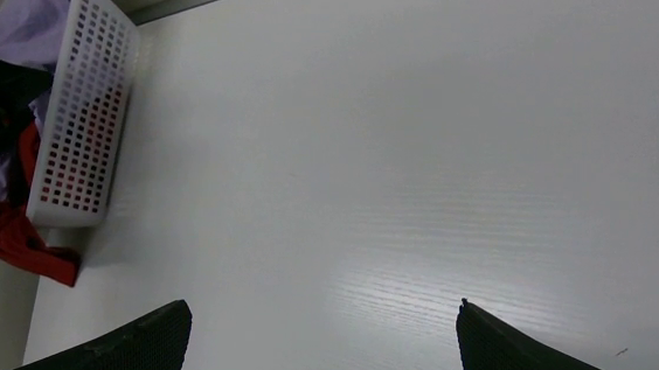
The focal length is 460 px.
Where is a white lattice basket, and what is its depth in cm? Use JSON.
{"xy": [70, 186], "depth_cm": 54.4}
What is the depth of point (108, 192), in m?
0.60
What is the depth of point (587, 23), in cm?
30.6
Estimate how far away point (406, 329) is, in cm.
34.7
